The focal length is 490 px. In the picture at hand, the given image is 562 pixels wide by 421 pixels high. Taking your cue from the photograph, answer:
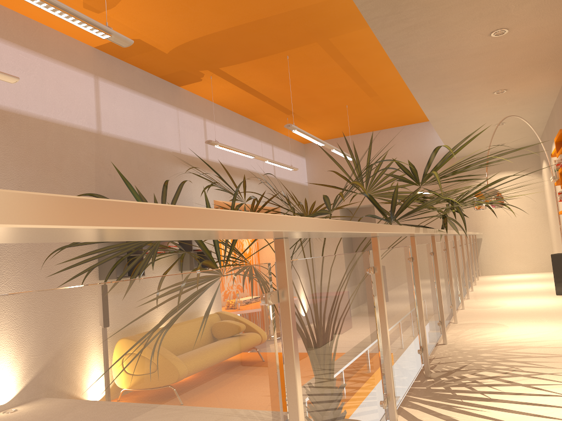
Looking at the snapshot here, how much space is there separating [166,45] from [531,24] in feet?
13.2

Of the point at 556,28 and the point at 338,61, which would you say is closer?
the point at 556,28

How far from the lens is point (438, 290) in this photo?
393cm

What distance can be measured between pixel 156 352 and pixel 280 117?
356 inches

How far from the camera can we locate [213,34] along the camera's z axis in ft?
19.0

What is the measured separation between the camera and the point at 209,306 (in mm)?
947

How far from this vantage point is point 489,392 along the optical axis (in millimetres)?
2603

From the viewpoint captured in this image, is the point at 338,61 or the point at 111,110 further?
the point at 338,61

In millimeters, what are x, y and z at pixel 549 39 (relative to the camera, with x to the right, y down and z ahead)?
(2492, -1594, 4525)

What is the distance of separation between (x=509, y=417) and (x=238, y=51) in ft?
17.6

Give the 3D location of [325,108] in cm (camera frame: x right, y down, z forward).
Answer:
(84, -194, 926)

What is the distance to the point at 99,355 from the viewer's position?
68 centimetres

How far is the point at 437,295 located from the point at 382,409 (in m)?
2.13

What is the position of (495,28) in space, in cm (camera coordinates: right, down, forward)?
(185, -157, 419)

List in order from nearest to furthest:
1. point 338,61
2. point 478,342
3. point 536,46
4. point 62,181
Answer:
point 478,342 → point 536,46 → point 62,181 → point 338,61

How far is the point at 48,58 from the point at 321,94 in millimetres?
4511

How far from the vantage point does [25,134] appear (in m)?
4.87

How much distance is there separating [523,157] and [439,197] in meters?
8.78

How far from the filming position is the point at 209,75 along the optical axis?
23.3ft

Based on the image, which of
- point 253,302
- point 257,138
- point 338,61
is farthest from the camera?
point 257,138

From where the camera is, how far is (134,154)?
249 inches

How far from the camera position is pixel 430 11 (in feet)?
12.4

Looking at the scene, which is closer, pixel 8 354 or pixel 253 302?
pixel 8 354
